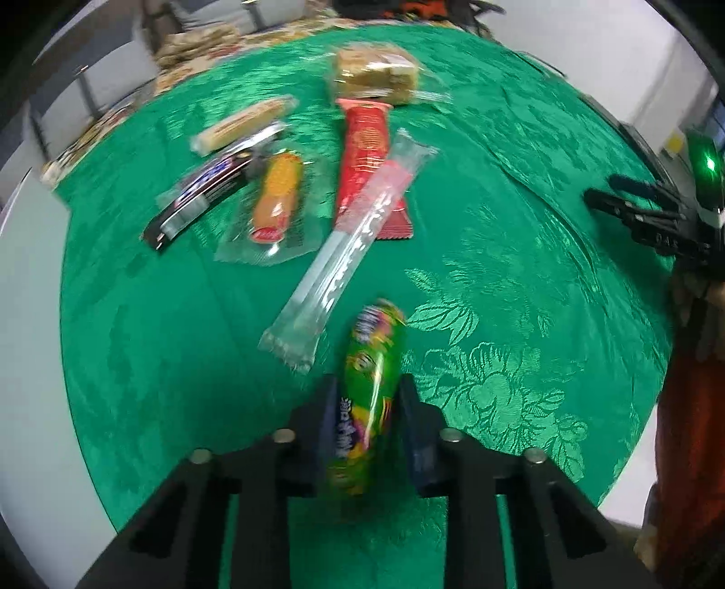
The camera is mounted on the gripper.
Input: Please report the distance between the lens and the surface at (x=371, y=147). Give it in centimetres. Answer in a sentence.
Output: The estimated depth of the surface at (x=371, y=147) from the camera is 16.0 centimetres.
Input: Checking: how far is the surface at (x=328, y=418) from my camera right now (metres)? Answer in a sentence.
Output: The distance from the camera to the surface at (x=328, y=418) is 0.094 metres.
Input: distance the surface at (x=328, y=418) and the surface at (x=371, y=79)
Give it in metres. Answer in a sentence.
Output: The 3D distance between the surface at (x=328, y=418) and the surface at (x=371, y=79) comes to 0.250 metres.
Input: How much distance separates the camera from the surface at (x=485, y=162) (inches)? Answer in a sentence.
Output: The distance between the lens and the surface at (x=485, y=162) is 7.4 inches.
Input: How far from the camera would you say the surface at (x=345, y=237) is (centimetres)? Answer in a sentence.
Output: From where the picture was taken, the surface at (x=345, y=237) is about 14.0 centimetres away.
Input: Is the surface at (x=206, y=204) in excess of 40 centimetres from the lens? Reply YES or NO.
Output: NO
